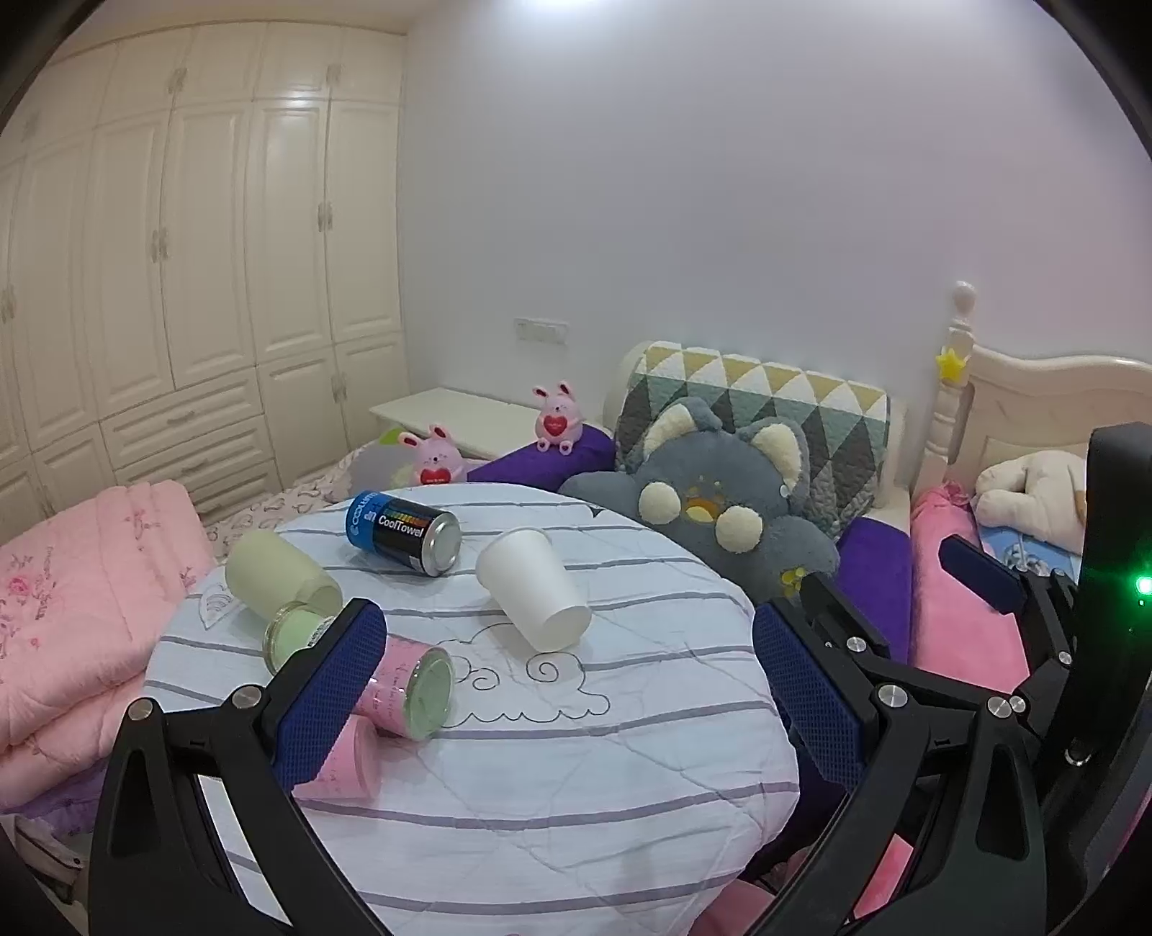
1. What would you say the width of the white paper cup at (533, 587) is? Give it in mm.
About 60 mm
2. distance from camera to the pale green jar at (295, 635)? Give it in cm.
About 25.4 cm
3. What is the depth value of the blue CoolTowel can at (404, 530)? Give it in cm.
About 39.7 cm
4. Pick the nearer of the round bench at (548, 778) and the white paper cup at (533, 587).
The round bench
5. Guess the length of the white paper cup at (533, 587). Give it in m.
About 0.107 m
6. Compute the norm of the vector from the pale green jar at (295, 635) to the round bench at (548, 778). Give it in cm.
About 19.5 cm
